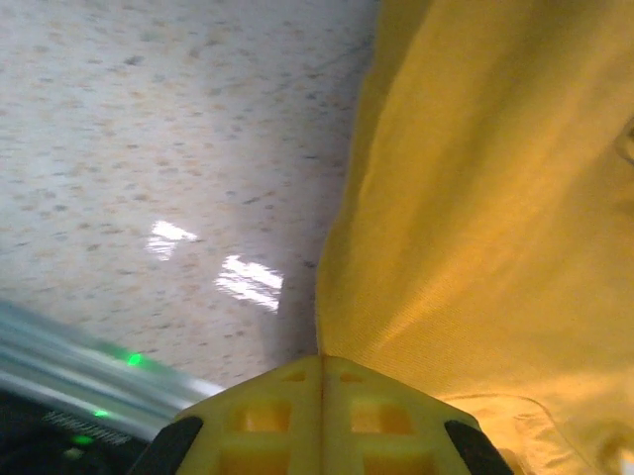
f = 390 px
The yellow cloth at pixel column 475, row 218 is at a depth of 18.4 centimetres.
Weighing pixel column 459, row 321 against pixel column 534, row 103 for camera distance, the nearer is pixel column 534, row 103.
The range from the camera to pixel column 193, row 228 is 18.6 centimetres.
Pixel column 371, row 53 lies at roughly 16.6 centimetres from the camera.
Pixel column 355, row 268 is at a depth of 18.9 centimetres.
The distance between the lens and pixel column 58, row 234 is 18.4 centimetres.
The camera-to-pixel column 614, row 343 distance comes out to 20.7 centimetres.
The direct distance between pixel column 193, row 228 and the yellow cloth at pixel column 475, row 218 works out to 13.6 centimetres.
